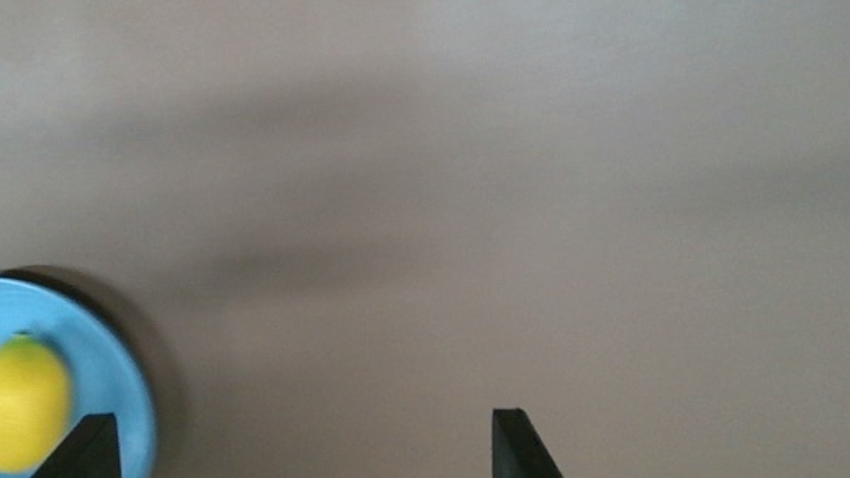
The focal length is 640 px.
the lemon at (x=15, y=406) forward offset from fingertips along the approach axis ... 0.209 metres
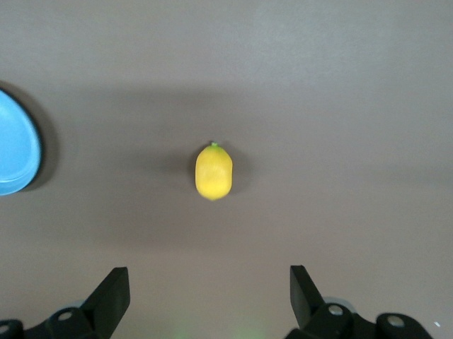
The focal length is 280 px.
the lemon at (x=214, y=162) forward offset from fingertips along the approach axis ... 0.254 metres
